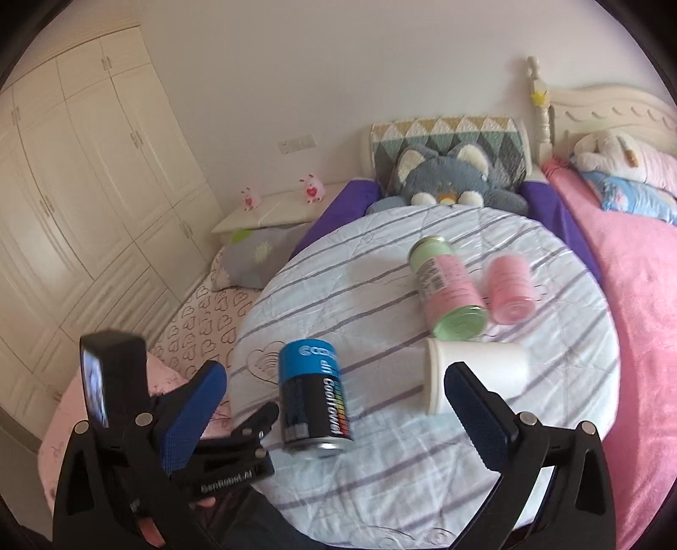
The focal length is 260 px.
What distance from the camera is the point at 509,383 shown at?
175 mm

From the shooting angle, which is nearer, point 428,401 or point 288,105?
point 428,401

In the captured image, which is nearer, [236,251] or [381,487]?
[381,487]

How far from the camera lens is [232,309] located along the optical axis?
1.178 meters

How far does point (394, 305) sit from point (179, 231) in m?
1.872

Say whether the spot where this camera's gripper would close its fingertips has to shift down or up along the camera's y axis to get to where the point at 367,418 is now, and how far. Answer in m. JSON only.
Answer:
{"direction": "down", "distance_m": 0.092}

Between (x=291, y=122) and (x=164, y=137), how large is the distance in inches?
41.69

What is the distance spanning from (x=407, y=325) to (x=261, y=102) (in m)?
1.532

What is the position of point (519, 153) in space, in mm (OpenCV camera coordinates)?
(730, -538, 727)

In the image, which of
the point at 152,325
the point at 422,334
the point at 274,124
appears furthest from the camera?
the point at 152,325

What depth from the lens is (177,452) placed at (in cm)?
6.1

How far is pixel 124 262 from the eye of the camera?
130.7 cm

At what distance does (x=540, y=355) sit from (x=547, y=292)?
102 mm

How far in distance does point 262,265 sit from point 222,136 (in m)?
1.079

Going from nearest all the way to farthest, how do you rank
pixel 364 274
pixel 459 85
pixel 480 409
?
pixel 480 409 < pixel 364 274 < pixel 459 85

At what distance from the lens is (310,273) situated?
0.448 m

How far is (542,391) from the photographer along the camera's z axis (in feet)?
0.602

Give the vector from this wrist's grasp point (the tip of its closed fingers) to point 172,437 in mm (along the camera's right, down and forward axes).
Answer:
(-51, 9, -69)

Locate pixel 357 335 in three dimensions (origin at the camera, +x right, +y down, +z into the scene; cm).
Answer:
(3.0, 5.6, 32.0)

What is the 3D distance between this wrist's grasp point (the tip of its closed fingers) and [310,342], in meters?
0.132

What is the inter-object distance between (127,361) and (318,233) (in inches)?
30.50

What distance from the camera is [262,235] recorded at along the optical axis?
126.1 cm

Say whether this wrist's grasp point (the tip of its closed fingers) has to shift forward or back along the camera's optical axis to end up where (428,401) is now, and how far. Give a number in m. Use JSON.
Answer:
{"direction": "forward", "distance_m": 0.065}

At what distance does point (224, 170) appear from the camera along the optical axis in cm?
167.7

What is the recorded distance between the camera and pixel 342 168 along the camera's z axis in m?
1.353

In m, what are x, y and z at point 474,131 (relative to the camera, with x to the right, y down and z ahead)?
(0.567, -0.636, 0.794)

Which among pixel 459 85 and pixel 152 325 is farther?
pixel 152 325
